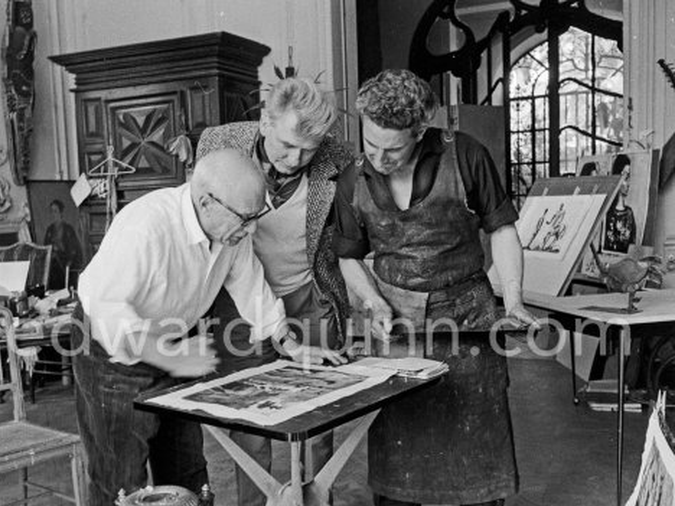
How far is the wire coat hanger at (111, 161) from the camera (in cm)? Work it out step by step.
Edges: (86, 171), (135, 171)
Physical size ≈ 32.8 cm
Size in the image = 135 − 86 = 49 px
Focal length ≈ 850 px
Depth = focal length × physical size / size in the image = 850 × 32.8 / 49 = 569.0 cm
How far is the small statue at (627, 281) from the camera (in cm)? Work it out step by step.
Edges: (594, 246), (595, 310)
Physical size ≈ 23.4 cm
Size in the image = √((595 − 594)² + (310 − 246)²) = 64 px
Depth = focal length × physical size / size in the image = 850 × 23.4 / 64 = 310.8 cm
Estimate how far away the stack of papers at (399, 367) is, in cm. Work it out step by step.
Edges: (353, 361), (447, 372)
Physical size ≈ 25.0 cm
Size in the image = √((447 − 353)² + (372 − 361)²) = 95 px
Depth = focal length × physical size / size in the image = 850 × 25.0 / 95 = 223.7 cm
